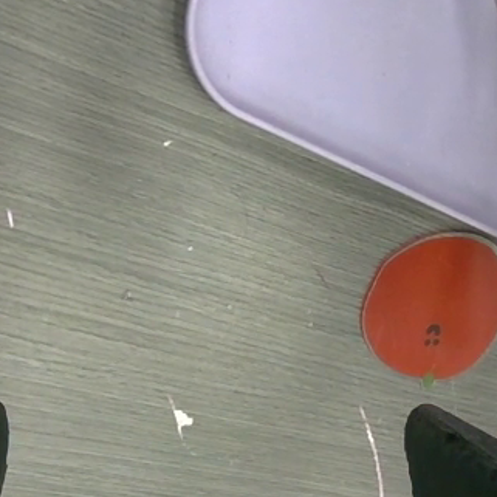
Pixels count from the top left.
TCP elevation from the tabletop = 14.7 centimetres.
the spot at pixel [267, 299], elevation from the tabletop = 0.0 centimetres.
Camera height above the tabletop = 27.4 centimetres.
